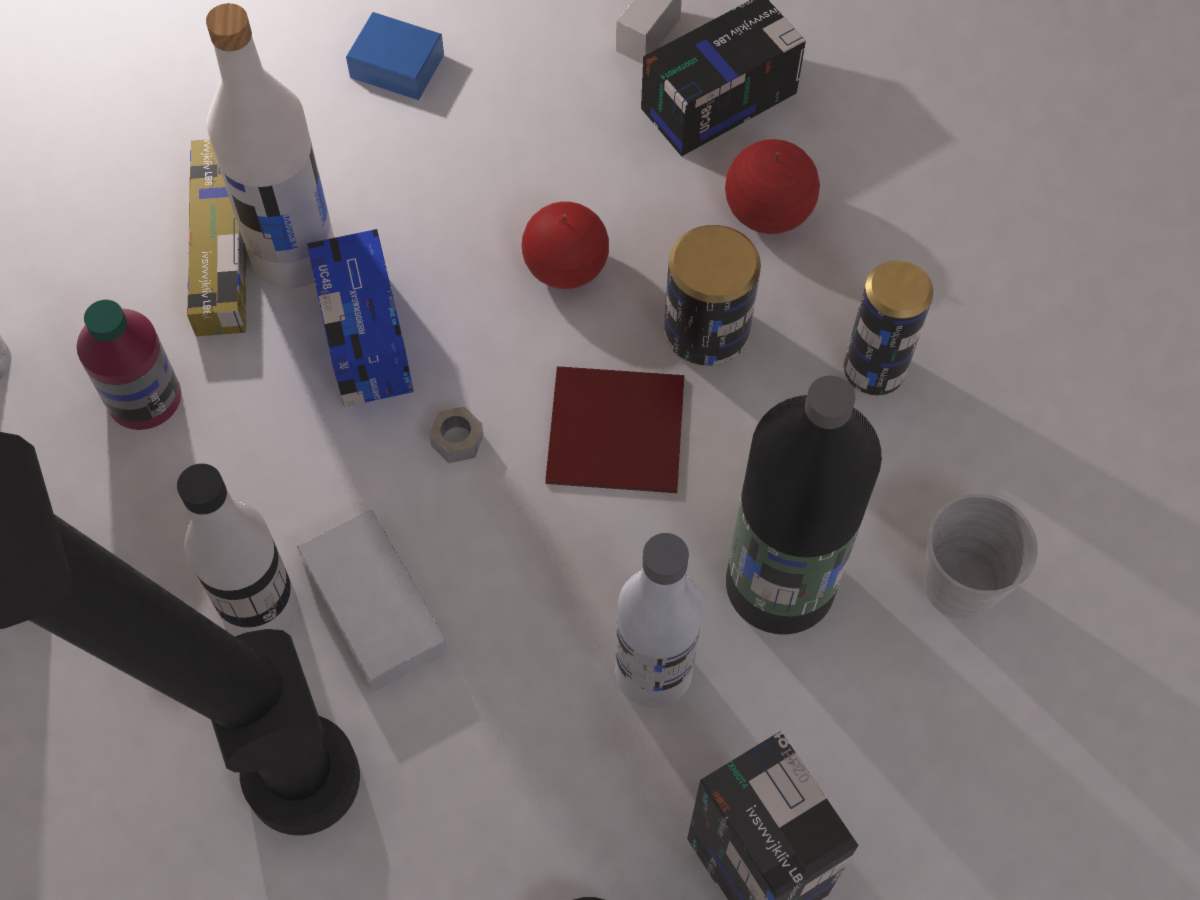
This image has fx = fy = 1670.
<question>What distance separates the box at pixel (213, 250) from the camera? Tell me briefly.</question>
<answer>Approximately 4.7 feet.</answer>
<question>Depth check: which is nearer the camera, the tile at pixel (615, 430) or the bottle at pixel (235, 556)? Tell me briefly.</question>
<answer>The bottle, I think.</answer>
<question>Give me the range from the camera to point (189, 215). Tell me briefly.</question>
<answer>About 4.7 feet.</answer>
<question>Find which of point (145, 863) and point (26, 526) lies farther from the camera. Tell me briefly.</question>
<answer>I'd go with point (145, 863).</answer>
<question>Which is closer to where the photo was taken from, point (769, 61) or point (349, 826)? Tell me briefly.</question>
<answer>The closer one is point (349, 826).</answer>
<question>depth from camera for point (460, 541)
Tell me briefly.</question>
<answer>Estimated at 4.4 feet.</answer>
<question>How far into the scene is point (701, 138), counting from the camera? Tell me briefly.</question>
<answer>Around 4.9 feet.</answer>
